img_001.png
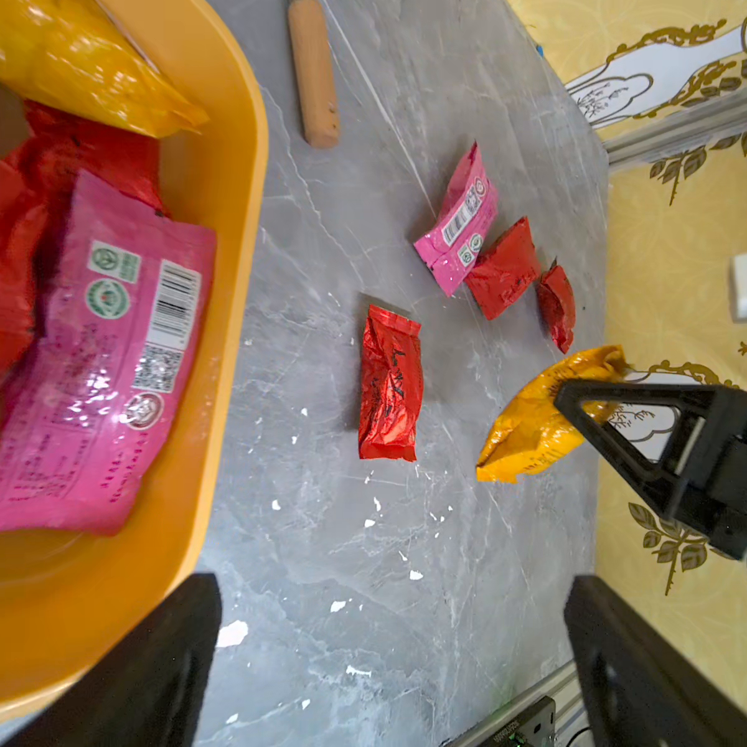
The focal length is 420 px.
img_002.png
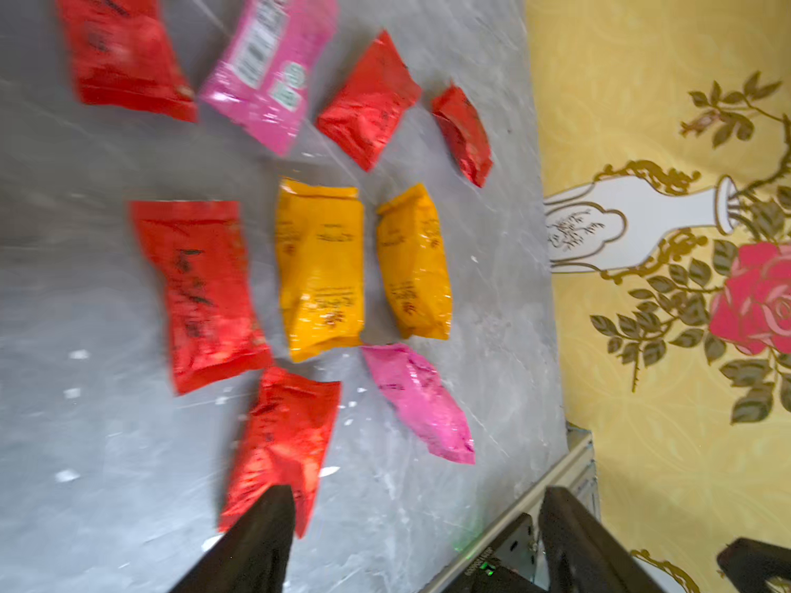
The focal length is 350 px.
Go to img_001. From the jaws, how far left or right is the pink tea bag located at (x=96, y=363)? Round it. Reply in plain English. The side-to-side move that centers the gripper on the pink tea bag located at (x=96, y=363) is 11 cm left.
